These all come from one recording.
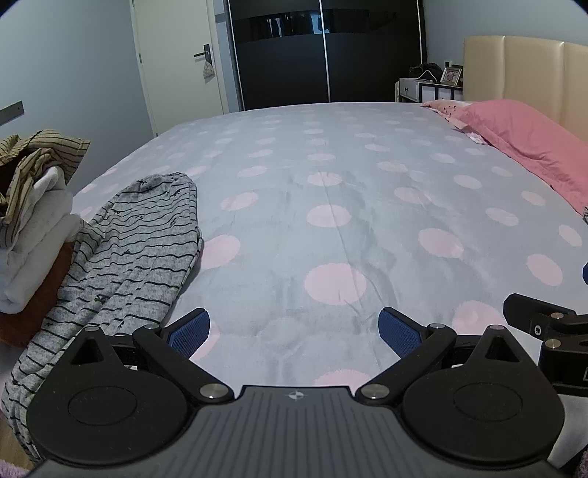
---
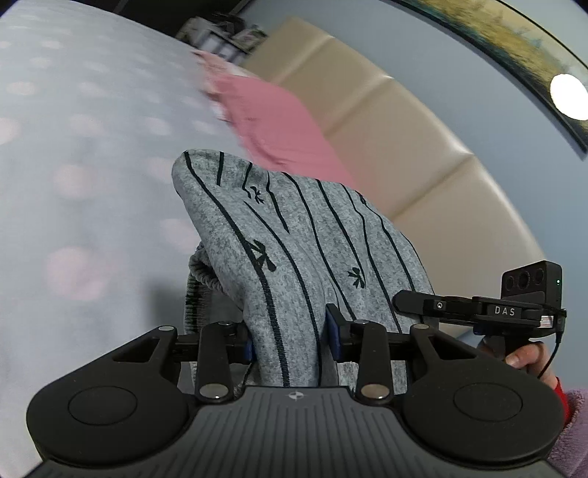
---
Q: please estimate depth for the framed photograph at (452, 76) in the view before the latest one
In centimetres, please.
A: Estimated at 141.0 centimetres.
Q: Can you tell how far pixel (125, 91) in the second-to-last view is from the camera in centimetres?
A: 173.4 centimetres or so.
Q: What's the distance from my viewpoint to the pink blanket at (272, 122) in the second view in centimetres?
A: Close to 81.4 centimetres.
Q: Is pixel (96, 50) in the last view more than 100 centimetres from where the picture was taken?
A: No.
